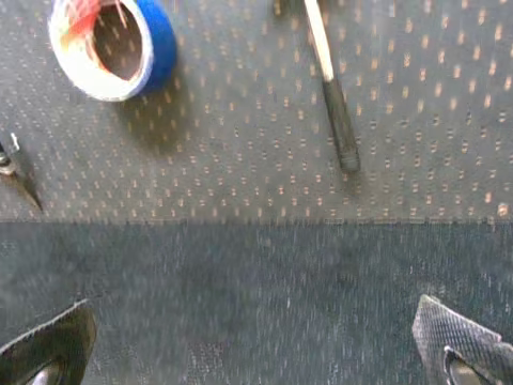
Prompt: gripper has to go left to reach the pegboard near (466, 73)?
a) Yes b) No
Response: b

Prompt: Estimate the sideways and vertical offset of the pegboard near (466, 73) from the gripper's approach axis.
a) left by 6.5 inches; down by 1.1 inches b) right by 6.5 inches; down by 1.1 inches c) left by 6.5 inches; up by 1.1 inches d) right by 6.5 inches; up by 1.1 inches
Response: d

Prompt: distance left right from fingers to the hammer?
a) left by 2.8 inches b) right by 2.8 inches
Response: b

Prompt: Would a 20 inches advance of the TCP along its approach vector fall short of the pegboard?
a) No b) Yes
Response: a

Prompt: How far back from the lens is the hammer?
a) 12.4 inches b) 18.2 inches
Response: a

